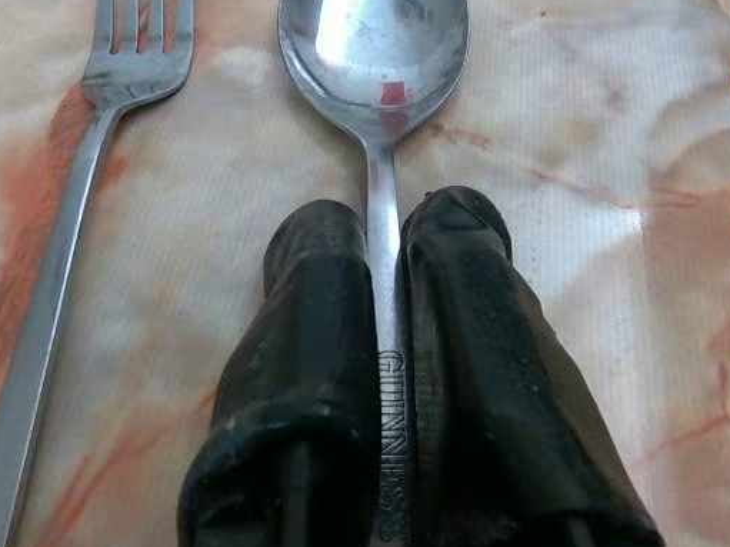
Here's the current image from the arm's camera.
closest to cam between the spot at x=467, y=113 and the spot at x=87, y=496?
The spot at x=87, y=496
What's the depth to the silver spoon at x=376, y=39? Measure in inches.
5.2 inches
Roughly how far is the spot at x=87, y=496 from the spot at x=467, y=113 in the actual scene? Measure in inches.
3.9 inches
Could you work out the distance between the spot at x=473, y=49 and the spot at x=245, y=59? Measure in inches.
2.1 inches
How far does the spot at x=99, y=72 sit from the silver spoon at x=376, y=39? Measure in inches.
2.4 inches
Please report the distance between the lens and the spot at x=89, y=123. Measure in inches.
4.7 inches
